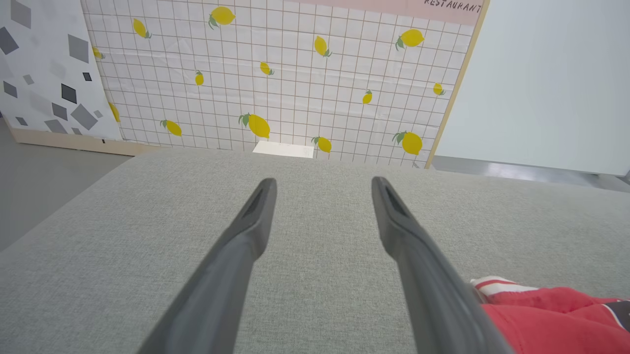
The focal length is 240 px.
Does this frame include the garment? yes
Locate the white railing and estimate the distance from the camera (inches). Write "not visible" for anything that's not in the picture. not visible
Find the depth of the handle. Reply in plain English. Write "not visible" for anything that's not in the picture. not visible
